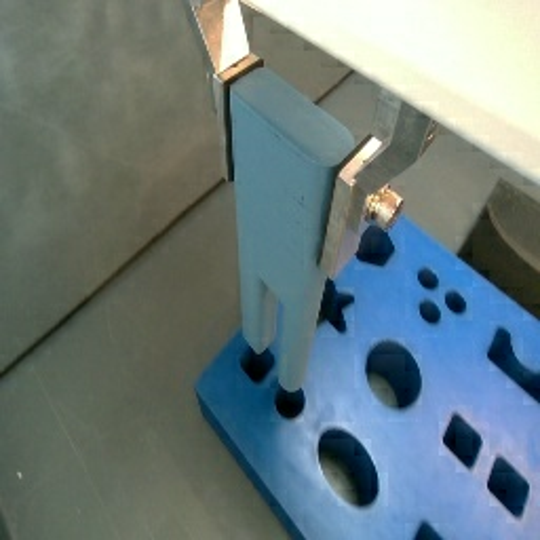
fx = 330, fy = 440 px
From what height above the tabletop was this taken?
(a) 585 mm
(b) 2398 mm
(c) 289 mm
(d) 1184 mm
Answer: c
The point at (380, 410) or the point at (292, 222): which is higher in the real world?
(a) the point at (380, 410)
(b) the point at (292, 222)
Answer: b
